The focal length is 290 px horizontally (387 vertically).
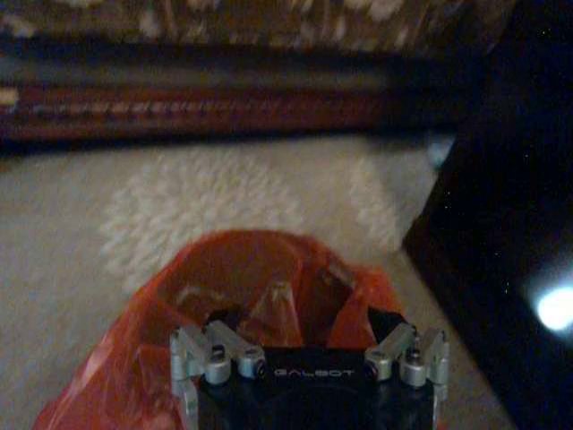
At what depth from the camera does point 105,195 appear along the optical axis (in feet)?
2.181

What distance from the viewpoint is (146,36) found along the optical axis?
538 mm

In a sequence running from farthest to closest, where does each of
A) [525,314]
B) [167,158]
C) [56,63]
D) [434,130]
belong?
[434,130] → [167,158] → [56,63] → [525,314]

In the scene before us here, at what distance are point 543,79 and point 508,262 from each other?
0.235 meters

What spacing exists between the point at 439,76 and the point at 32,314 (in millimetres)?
1161

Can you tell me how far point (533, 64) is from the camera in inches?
18.32

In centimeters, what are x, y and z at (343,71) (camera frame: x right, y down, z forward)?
(14.8, -31.4, 83.1)

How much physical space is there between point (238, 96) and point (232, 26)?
0.176 meters

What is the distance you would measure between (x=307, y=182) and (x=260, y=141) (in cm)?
19.6

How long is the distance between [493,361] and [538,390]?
69mm

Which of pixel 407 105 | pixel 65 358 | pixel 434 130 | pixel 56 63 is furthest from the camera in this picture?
pixel 434 130

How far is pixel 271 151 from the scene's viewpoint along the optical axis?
900 mm

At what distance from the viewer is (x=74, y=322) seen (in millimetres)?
481

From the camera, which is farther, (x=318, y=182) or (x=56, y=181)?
(x=318, y=182)

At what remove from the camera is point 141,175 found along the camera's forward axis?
73.0 centimetres

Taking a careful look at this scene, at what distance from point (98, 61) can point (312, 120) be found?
0.527m

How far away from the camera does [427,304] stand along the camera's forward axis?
0.649 metres

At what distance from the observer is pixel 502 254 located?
53.8cm

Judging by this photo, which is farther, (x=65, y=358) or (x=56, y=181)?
(x=56, y=181)

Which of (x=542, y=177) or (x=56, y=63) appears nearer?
(x=542, y=177)

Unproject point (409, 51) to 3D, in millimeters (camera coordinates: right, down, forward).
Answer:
(314, -331, 770)

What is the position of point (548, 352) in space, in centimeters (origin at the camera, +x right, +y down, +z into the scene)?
(42.7, 16.8, 48.2)

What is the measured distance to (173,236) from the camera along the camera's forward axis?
631mm
